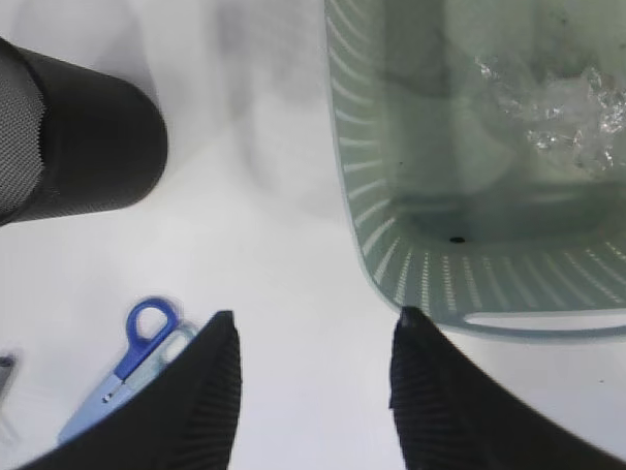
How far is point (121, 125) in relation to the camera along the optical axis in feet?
0.828

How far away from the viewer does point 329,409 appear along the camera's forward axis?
12.03 inches

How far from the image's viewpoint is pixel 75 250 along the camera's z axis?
323 millimetres

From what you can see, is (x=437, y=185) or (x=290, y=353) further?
(x=290, y=353)

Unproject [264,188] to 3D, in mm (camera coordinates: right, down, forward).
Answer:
(-28, -27, 295)

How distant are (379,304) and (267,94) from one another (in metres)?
0.136

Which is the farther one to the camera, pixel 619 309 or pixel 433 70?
pixel 433 70

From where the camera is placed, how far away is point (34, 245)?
0.328m

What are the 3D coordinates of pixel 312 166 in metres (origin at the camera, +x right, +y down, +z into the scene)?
(0.000, -0.039, 0.288)

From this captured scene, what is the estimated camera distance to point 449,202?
0.901 feet

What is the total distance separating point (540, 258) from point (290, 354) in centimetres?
14.9

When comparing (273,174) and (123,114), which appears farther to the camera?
(273,174)

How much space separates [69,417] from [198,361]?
0.300m

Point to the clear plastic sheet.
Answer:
[559, 112]

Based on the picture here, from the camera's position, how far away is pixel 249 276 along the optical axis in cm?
30.4

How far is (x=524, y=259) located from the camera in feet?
0.845

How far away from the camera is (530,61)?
0.257 metres

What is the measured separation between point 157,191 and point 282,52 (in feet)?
0.365
